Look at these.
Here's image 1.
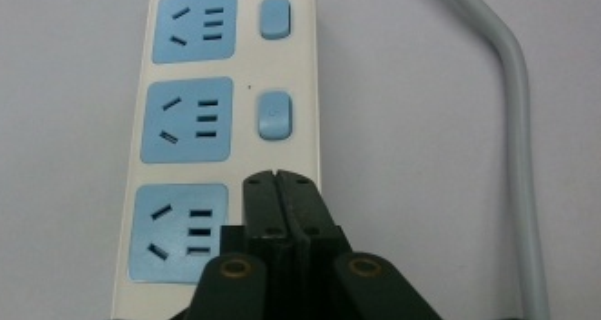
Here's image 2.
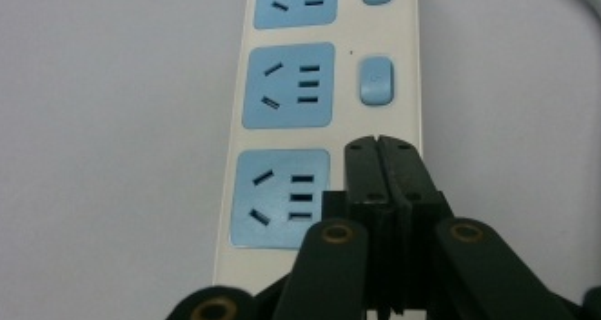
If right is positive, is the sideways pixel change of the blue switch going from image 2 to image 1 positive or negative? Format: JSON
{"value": "negative"}
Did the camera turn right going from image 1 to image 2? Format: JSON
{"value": "no"}
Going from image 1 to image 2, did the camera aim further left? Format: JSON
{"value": "yes"}
